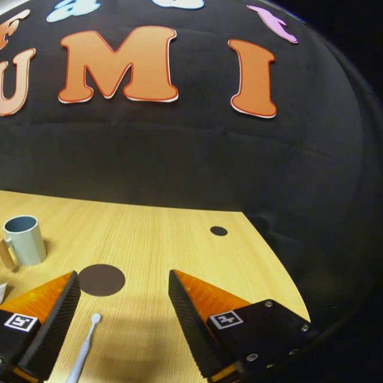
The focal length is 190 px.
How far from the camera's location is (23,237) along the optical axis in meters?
0.207

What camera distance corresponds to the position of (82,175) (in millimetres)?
524

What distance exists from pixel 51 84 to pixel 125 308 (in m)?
0.670

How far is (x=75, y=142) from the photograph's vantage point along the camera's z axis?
468mm

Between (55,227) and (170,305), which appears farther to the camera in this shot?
(55,227)

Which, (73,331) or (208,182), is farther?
(208,182)

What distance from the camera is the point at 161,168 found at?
0.549 meters

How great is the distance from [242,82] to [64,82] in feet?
1.700

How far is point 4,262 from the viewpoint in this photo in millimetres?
168

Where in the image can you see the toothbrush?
[82,352]

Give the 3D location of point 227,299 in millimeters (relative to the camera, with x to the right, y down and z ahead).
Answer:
(30, 75, 101)

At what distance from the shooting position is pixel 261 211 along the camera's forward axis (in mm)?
670

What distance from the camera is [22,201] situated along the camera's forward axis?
0.456 m

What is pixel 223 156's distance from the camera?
55.5 centimetres

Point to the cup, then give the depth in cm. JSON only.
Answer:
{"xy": [25, 241], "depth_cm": 21.0}

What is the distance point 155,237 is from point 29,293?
0.363m

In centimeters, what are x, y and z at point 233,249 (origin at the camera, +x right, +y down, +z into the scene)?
(11.1, 15.4, 43.4)

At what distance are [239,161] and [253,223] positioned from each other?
28.3cm

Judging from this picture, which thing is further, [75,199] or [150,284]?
[75,199]

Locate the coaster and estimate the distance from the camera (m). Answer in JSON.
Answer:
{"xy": [102, 279], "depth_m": 0.259}
